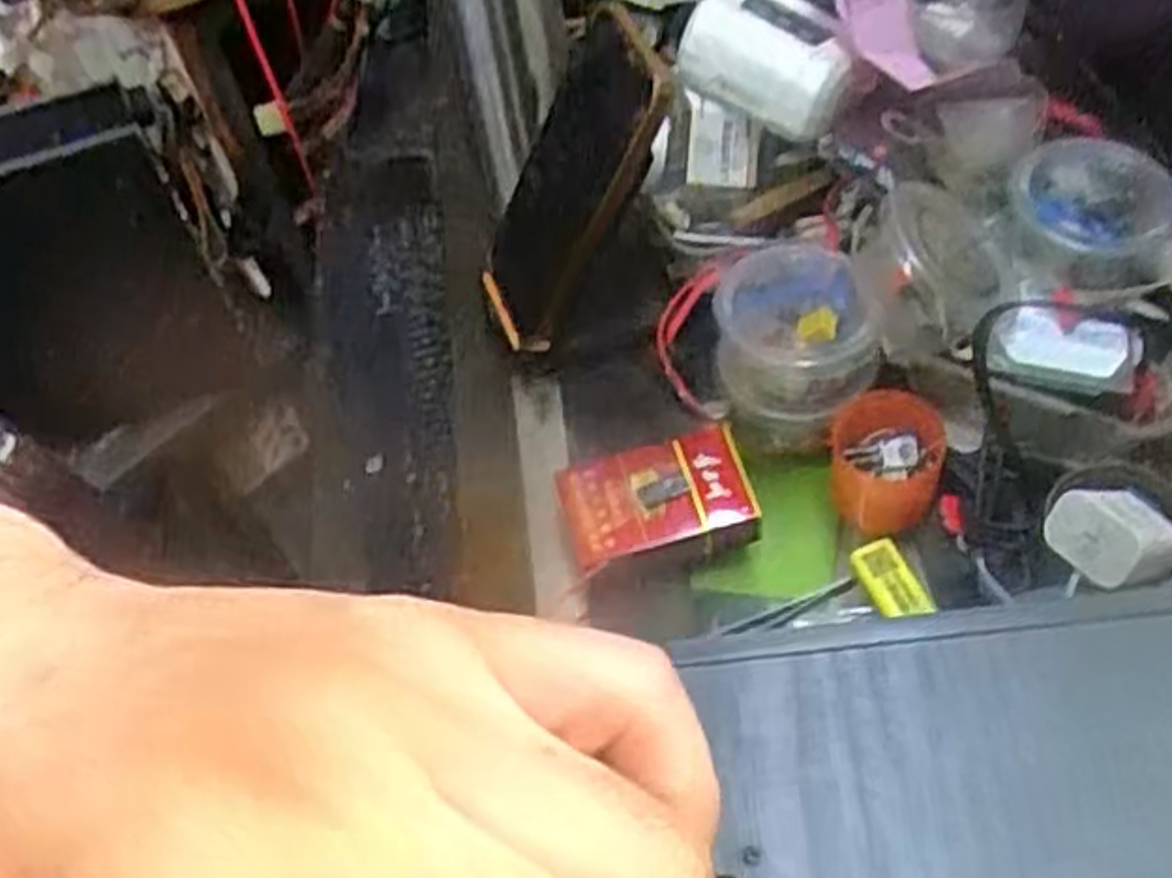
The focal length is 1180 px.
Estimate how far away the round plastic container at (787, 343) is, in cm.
56.7
